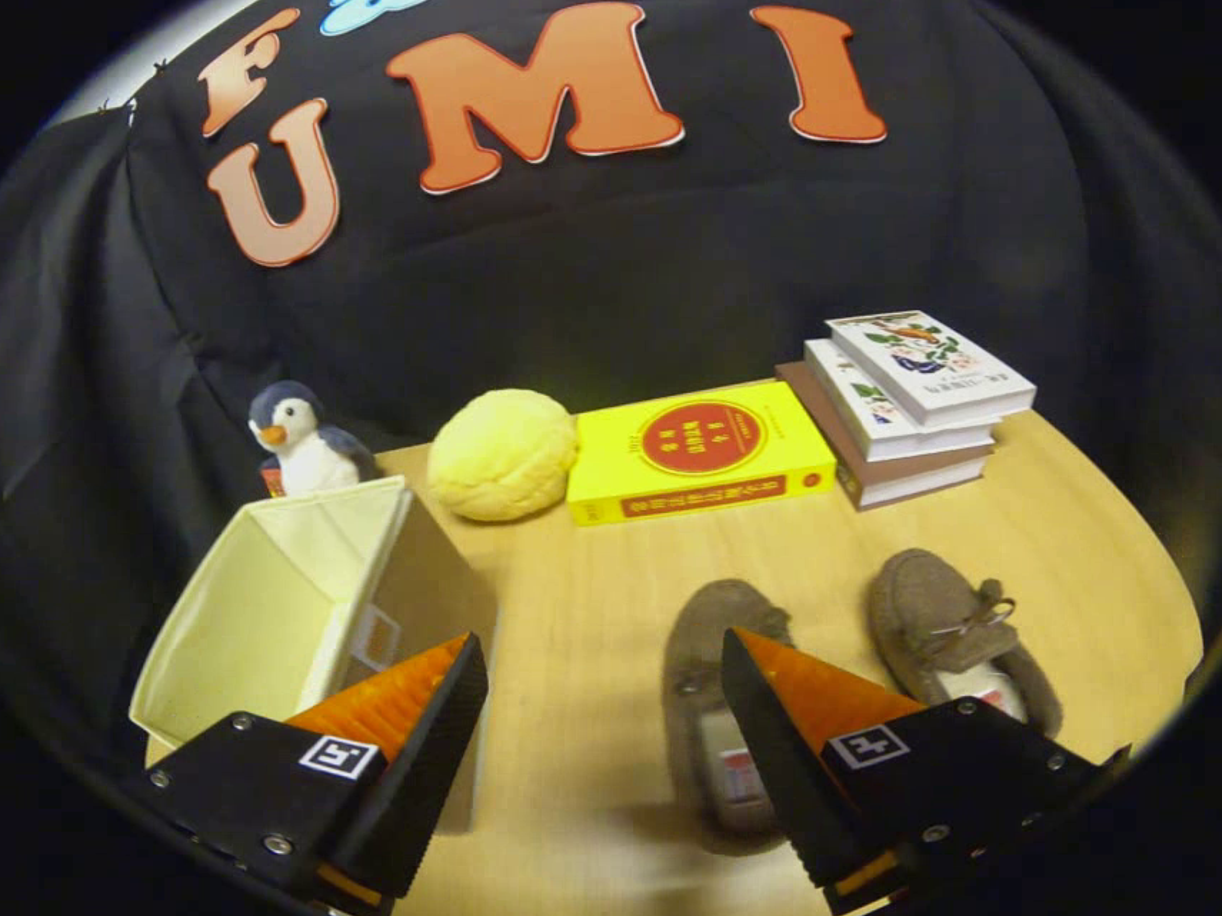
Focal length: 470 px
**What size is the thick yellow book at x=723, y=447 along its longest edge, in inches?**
10.6in

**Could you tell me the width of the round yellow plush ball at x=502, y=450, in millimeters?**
149mm

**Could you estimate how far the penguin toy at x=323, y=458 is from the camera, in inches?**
21.2in

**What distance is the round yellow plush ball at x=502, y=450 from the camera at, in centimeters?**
44.1cm

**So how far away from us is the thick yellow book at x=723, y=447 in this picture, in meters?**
0.472m

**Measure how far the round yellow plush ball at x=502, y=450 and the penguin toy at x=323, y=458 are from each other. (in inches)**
11.2in

